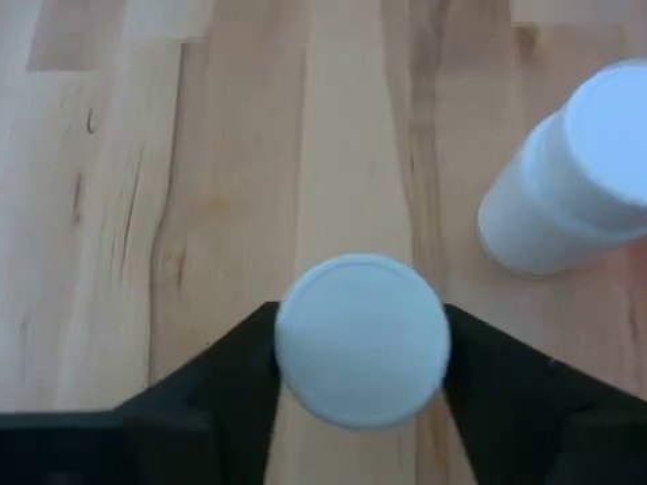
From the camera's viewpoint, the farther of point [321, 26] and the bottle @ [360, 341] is point [321, 26].
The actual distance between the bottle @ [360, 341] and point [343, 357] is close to 0.2 inches.
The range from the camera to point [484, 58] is 7.2 inches.
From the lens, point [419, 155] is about 6.9 inches away.
